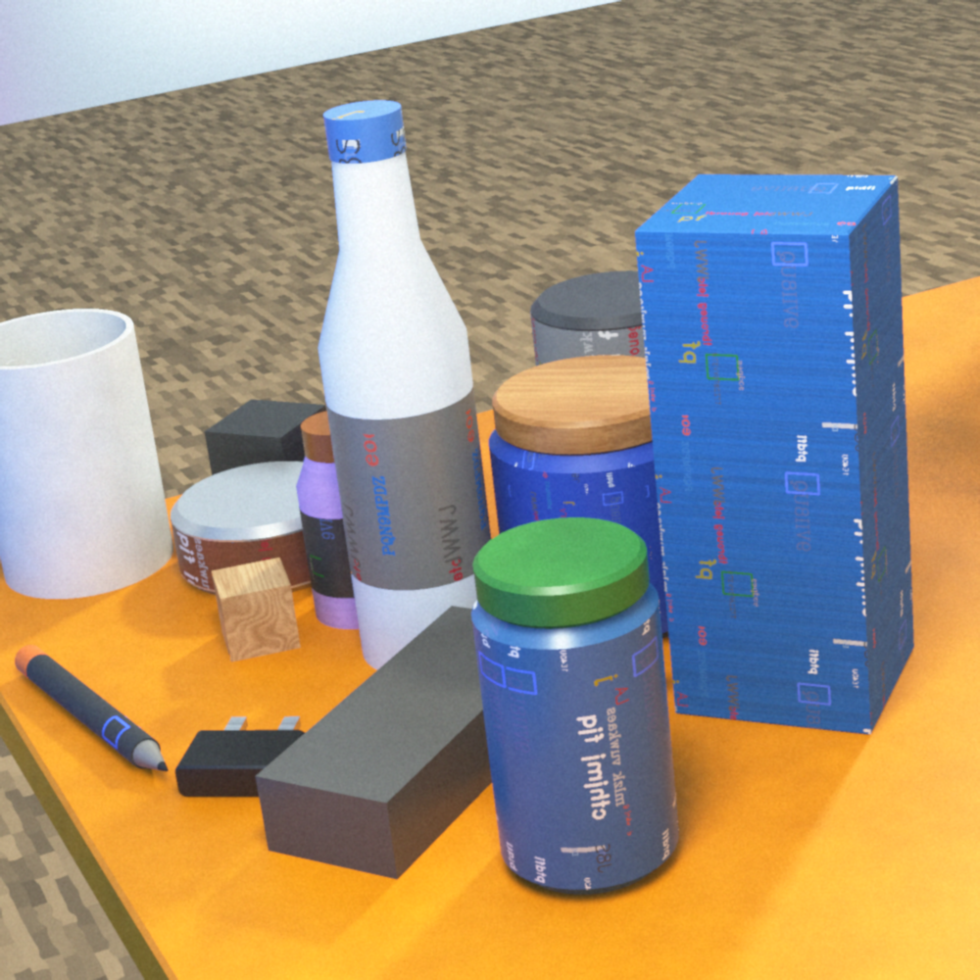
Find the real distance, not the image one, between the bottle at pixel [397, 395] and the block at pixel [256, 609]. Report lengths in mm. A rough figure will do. 131 millimetres
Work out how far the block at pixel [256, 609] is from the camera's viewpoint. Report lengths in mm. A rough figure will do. 919 millimetres
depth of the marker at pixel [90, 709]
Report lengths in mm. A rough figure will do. 873 millimetres
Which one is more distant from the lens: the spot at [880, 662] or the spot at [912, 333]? the spot at [912, 333]
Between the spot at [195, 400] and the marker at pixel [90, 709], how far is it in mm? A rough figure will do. 2483 millimetres
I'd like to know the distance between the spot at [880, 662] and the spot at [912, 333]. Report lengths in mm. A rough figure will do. 430 millimetres
